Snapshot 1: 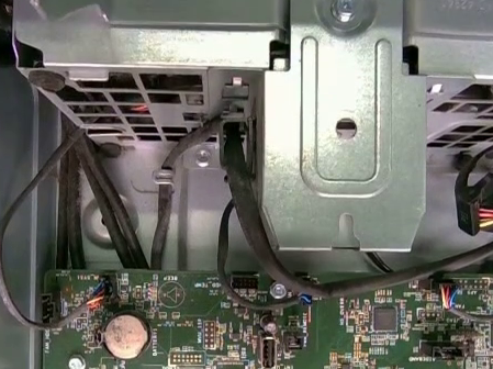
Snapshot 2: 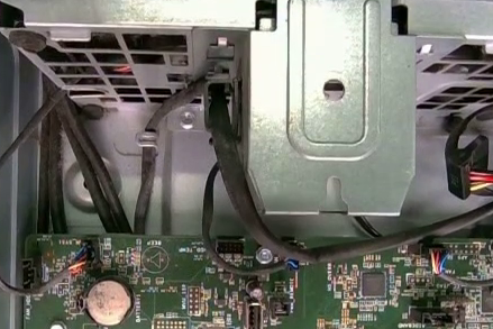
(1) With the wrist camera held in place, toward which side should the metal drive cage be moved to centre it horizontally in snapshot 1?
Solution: left
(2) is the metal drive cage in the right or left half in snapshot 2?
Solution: right
